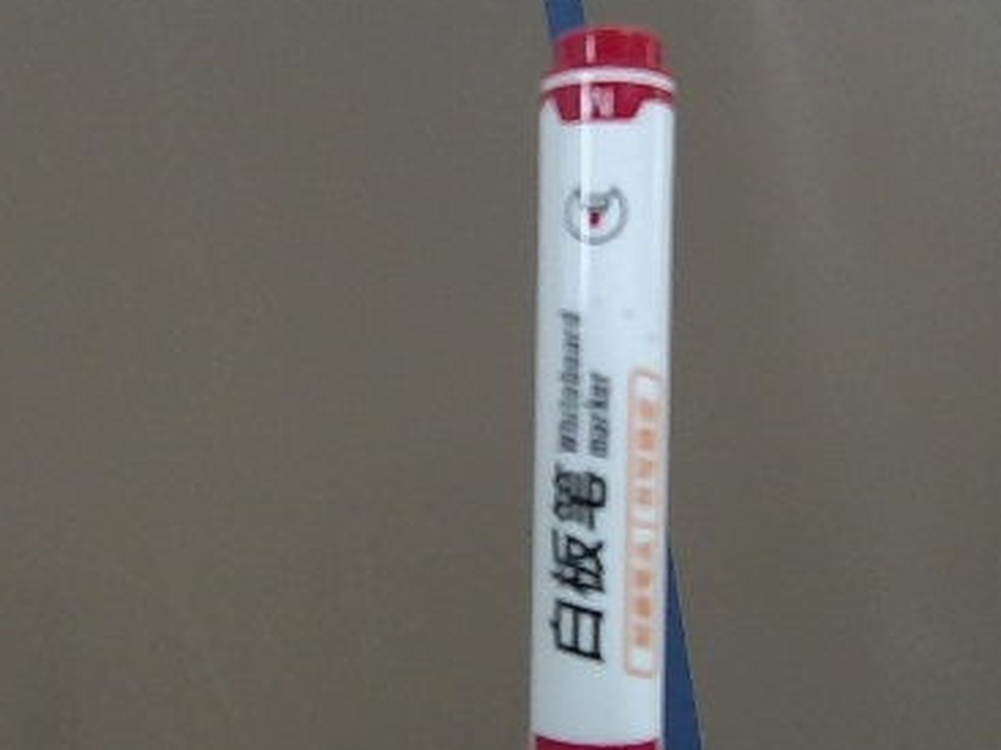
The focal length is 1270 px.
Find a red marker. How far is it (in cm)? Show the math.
Pixel: (609, 88)
Edge pixels: (536, 526), (664, 529)
Size in the image = sqrt((664 - 536)^2 + (529 - 526)^2) = 128 px
Actual size: about 1.2 cm
Distance = focal length * actual size / size in the image = 1270 * 1.2 / 128 = 11.9 cm
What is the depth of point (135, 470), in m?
0.323
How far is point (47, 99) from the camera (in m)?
0.327
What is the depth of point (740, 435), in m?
0.322
